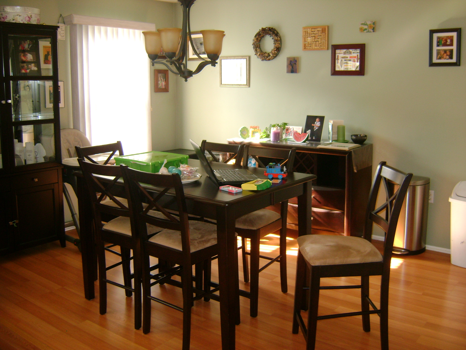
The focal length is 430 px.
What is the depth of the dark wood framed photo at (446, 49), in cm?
339.5
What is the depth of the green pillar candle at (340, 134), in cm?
384.0
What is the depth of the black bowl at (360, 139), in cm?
376.0
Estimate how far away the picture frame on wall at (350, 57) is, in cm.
385.0
